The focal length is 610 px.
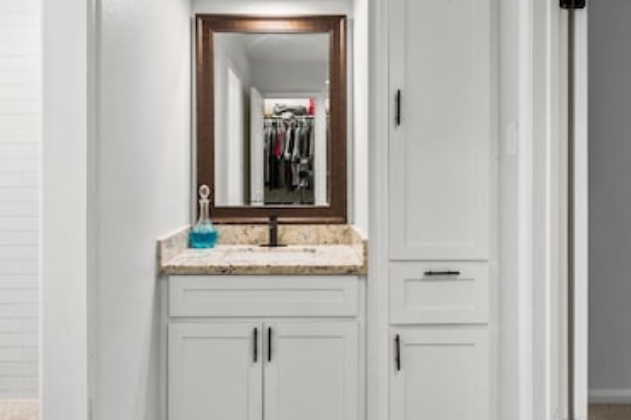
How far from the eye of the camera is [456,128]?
254 centimetres

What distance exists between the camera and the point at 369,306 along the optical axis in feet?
8.63

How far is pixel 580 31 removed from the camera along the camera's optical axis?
2125mm

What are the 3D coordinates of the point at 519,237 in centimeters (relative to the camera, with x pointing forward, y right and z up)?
(229, 76, -10)

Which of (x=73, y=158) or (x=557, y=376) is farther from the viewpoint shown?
(x=557, y=376)

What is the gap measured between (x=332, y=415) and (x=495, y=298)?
860 millimetres

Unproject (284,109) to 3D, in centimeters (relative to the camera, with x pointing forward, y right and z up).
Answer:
(332, -17, 55)

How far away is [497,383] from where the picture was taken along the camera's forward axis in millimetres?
2589

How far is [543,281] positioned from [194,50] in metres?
2.14

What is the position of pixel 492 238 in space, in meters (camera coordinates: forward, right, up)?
(2.56, 0.74, -0.12)

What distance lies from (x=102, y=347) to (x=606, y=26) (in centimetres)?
307

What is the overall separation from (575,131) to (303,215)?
1589 mm

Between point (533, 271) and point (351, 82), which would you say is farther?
point (351, 82)

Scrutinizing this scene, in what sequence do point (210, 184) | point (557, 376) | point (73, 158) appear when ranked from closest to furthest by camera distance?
point (73, 158) < point (557, 376) < point (210, 184)

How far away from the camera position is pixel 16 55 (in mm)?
3223

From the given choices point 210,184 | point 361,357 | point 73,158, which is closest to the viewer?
point 73,158

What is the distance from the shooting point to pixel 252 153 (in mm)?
3333

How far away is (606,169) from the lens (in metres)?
3.42

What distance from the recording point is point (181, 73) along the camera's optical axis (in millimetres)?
3030

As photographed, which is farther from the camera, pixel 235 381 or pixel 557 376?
pixel 235 381

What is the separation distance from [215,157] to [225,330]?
104 cm

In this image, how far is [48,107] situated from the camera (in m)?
1.68

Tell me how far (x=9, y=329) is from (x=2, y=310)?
108 millimetres
